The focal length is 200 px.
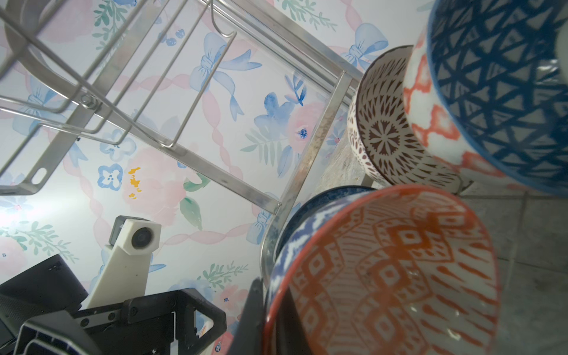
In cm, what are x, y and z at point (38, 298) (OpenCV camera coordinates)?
(-23.0, 11.3, 19.8)

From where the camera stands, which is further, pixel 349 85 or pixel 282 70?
pixel 282 70

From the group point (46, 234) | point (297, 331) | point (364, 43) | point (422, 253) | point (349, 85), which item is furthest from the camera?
point (46, 234)

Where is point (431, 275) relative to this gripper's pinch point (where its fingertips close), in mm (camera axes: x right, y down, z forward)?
(93, 1, 17)

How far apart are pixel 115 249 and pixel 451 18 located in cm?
31.5

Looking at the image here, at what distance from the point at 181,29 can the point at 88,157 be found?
0.366m

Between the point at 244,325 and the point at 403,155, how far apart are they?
195 mm

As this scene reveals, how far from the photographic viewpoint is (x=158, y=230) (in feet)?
0.725

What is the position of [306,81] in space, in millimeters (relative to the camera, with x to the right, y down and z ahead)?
(104, -249, 547)

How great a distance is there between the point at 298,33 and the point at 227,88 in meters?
0.358

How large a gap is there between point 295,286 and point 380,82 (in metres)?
0.168

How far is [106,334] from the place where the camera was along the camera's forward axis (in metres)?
0.180

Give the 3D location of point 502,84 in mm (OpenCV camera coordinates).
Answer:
(156, -58, 133)

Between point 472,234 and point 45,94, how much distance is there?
0.719 metres

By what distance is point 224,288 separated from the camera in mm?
560

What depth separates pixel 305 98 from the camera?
553mm

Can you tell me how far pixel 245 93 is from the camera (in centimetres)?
52.8

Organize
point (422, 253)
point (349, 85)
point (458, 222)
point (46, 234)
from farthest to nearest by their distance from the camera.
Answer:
1. point (46, 234)
2. point (349, 85)
3. point (422, 253)
4. point (458, 222)

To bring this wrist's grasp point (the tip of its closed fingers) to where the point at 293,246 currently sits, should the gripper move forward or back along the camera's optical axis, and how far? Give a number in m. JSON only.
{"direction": "back", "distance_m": 0.021}

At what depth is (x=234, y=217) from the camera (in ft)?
1.794

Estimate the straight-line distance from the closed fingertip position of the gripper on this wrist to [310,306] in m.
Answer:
0.040

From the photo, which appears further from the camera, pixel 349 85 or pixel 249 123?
pixel 249 123

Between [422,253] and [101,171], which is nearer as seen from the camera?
[422,253]

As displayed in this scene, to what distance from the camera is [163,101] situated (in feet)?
1.621

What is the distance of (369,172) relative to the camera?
153 mm

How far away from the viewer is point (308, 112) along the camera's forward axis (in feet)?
1.831

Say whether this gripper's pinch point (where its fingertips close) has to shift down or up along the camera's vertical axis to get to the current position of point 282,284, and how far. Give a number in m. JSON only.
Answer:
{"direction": "up", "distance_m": 0.016}
